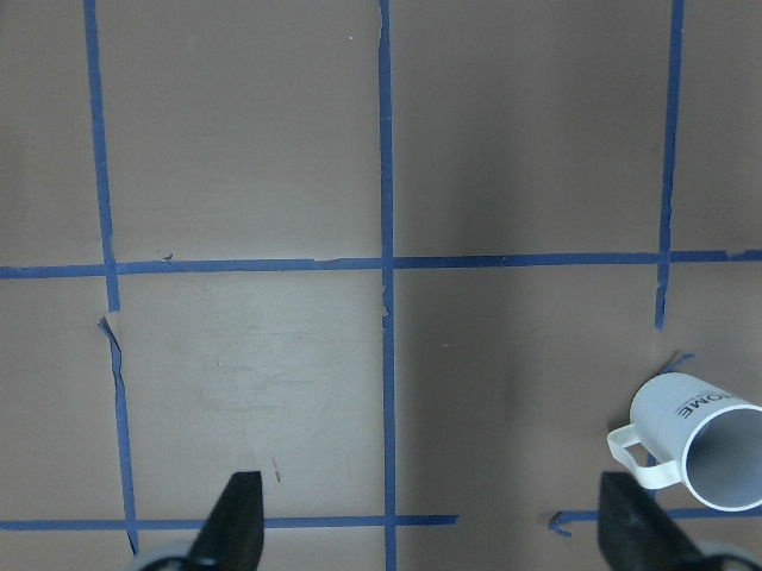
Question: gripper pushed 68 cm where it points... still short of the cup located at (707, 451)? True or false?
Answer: False

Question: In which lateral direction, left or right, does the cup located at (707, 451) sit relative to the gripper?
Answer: Right

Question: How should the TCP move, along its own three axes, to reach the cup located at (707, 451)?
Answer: 26.4 cm to the right, 11.5 cm down, 29.9 cm forward

